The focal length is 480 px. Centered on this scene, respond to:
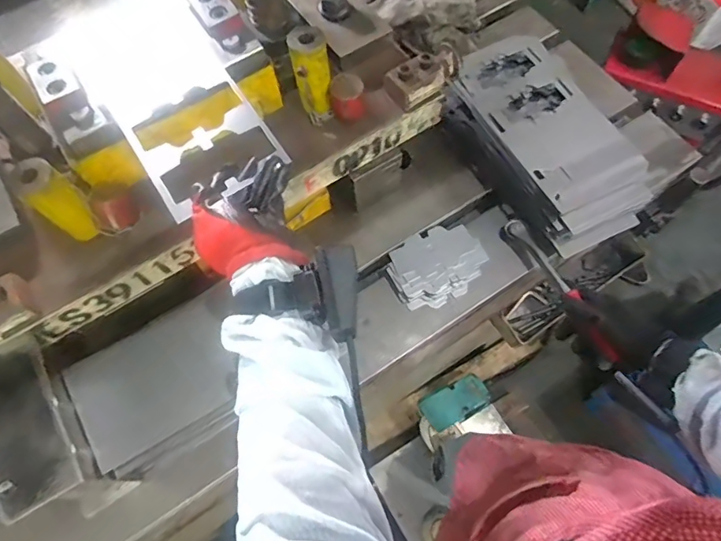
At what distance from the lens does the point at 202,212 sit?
40.4cm

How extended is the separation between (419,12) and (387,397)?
98.3 centimetres

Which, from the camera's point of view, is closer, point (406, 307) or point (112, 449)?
point (112, 449)

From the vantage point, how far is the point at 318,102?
567 millimetres

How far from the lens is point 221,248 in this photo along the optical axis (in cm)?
39.1

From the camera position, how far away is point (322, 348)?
14.19 inches

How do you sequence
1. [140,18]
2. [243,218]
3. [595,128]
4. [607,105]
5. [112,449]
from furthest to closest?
1. [607,105]
2. [595,128]
3. [140,18]
4. [112,449]
5. [243,218]

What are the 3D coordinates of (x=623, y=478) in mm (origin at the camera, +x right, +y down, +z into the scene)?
(284, 224, 511)

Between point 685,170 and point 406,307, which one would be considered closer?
point 406,307

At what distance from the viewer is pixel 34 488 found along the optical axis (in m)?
0.442

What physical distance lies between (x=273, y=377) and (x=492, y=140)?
46.8cm

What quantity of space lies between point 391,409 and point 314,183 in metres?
0.936

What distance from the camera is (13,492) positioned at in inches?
17.30

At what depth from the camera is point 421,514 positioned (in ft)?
4.128

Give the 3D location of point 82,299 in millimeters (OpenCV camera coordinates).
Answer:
(-295, 31, 520)

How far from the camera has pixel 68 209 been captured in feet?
1.612

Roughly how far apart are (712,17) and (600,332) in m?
2.033

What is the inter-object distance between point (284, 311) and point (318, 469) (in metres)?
0.113

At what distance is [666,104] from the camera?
1110 mm

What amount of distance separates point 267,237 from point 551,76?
49.7 cm

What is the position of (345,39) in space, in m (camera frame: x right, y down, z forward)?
(-0.019, -0.299, 0.625)

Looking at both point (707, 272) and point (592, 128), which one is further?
point (707, 272)

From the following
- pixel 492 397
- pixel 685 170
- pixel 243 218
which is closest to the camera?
pixel 243 218
